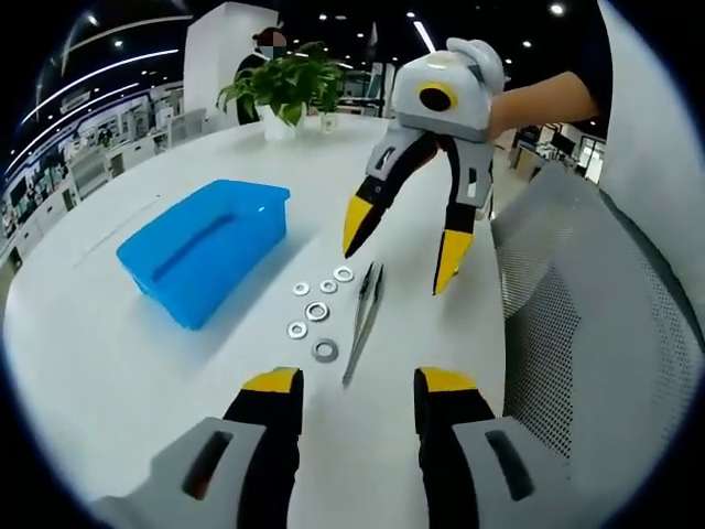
- the spot at pixel <304, 288> distance to camera: 8in.
- the washers at <317, 311> depth estimate: 7in.
- dist the tweezers at <359, 337> to the spot at pixel <270, 377>: 3in.
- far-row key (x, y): Not found.
- lens-to-container at <204, 248> distance: 9in.
